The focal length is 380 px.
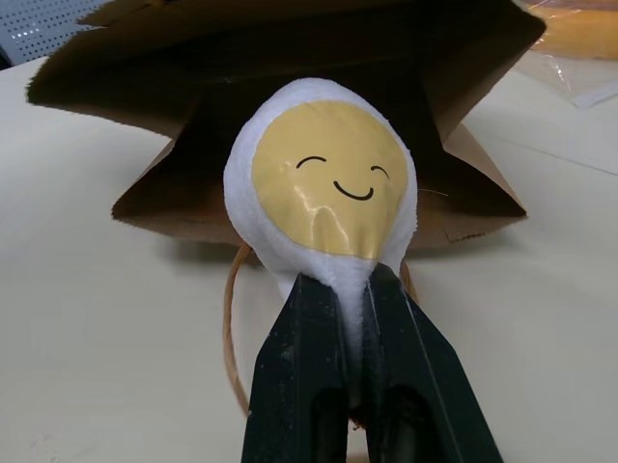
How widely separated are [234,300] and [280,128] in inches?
4.10

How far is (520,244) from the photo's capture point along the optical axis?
18.1 centimetres

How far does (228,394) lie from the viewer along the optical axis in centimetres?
14.8

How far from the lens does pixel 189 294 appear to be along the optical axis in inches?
7.21

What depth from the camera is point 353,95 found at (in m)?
0.11

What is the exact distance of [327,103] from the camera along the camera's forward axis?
0.10 metres

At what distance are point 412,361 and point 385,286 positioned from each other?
1.6 cm

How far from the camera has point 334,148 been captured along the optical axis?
91mm

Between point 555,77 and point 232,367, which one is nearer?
point 232,367

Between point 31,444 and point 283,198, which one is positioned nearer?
point 283,198

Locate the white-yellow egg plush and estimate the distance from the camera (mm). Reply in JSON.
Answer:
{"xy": [328, 188], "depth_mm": 86}

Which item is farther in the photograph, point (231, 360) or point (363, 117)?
point (231, 360)

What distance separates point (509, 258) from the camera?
177 millimetres

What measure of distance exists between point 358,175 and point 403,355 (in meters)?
0.04

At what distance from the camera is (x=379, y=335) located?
6.6 centimetres

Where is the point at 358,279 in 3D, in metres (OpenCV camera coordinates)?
(0.011, 0.010, 0.077)

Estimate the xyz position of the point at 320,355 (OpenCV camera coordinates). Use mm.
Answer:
(2, 20, 62)

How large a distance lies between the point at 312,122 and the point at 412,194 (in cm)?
3.3
